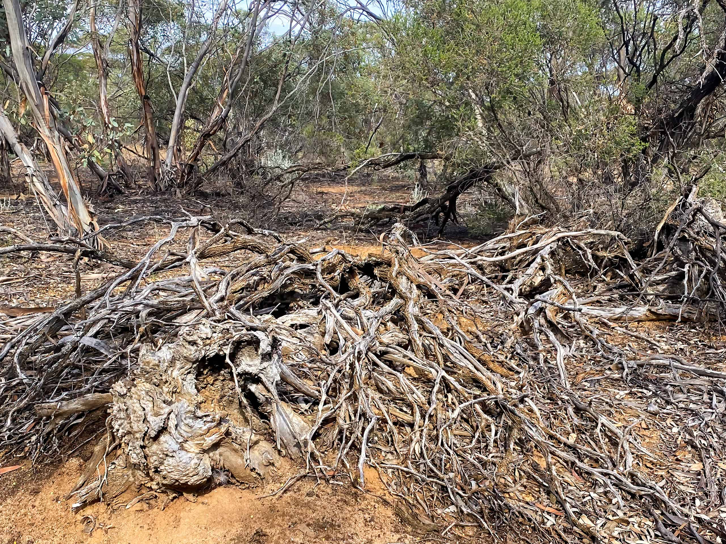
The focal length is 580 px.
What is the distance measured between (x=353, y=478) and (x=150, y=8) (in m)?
11.5

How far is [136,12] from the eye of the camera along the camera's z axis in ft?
33.0

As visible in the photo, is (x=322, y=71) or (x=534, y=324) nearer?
(x=534, y=324)

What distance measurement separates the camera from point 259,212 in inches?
417

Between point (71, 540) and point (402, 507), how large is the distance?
4.37 feet

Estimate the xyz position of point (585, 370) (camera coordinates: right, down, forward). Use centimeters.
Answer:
(150, 66, 394)

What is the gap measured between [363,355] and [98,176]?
10.4 meters

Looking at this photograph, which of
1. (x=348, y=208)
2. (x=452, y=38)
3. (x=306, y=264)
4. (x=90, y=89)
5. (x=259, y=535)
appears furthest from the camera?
(x=90, y=89)

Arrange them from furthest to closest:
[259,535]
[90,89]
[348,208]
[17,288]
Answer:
[90,89] → [348,208] → [17,288] → [259,535]

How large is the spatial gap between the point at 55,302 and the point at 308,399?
3419 mm

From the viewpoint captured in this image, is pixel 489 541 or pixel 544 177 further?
pixel 544 177

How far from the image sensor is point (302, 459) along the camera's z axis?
2.74 m

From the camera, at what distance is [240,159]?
12234 mm

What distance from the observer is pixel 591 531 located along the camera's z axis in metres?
2.36

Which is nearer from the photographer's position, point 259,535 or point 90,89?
point 259,535

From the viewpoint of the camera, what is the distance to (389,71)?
24.4 ft

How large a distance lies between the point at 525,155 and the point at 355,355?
4.93m

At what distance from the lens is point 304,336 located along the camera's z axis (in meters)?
3.22

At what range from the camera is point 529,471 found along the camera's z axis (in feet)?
8.81

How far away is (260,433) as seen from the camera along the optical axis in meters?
2.79

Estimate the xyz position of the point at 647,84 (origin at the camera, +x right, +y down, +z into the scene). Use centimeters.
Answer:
(377, -250, 768)

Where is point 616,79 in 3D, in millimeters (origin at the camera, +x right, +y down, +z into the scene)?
(3409, -2599, 7789)

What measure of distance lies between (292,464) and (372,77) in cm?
682
